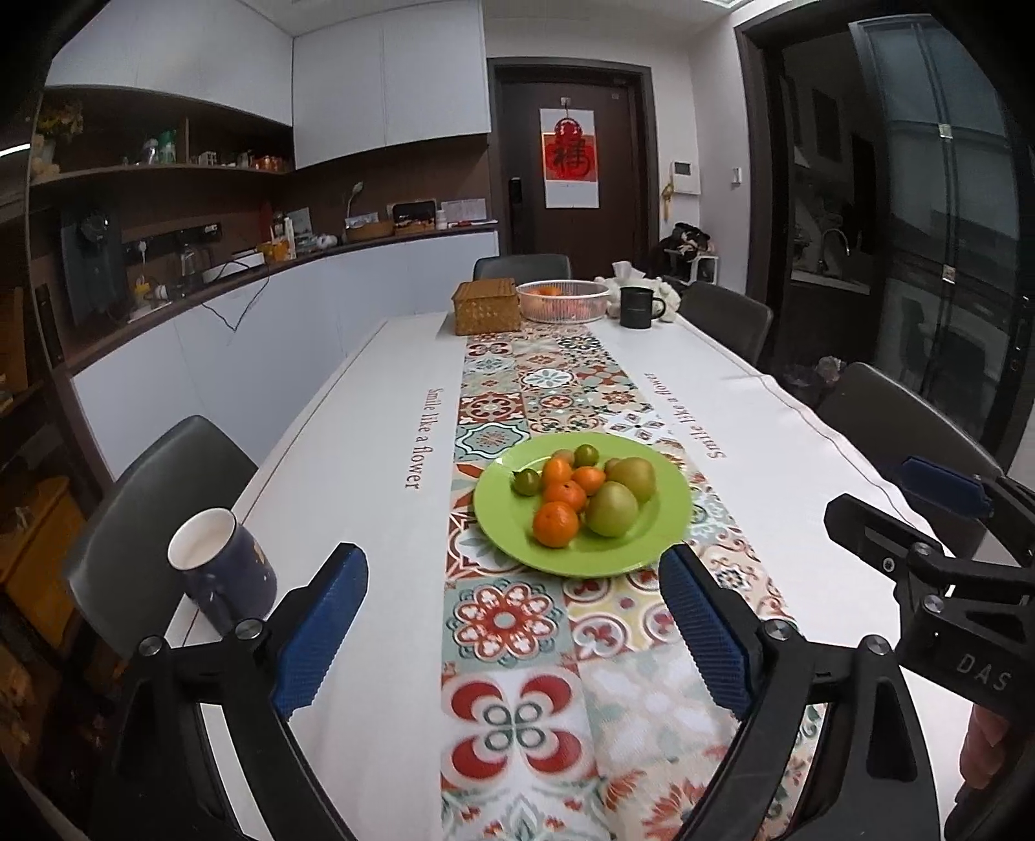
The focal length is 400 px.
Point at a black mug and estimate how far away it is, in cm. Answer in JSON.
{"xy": [638, 299], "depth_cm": 88.9}
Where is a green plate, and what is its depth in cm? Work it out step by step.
Pixel: (504, 515)
Edges: (474, 505), (691, 505)
Size in pixels = 691 - 474 = 217 px
True size: about 21.2 cm
Depth = focal length * true size / size in pixels = 400 * 21.2 / 217 = 39.1 cm
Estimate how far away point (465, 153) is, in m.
1.74
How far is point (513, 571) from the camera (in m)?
0.33
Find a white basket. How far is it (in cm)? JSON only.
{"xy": [580, 302], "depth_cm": 93.1}
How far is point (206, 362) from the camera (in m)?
0.88
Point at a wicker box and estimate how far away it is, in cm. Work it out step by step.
Pixel: (486, 305)
Edges: (455, 308), (518, 303)
Size in pixels = sqrt((518 - 455)^2 + (308 - 303)^2) = 63 px
True size: about 15.0 cm
Depth = focal length * true size / size in pixels = 400 * 15.0 / 63 = 95.2 cm
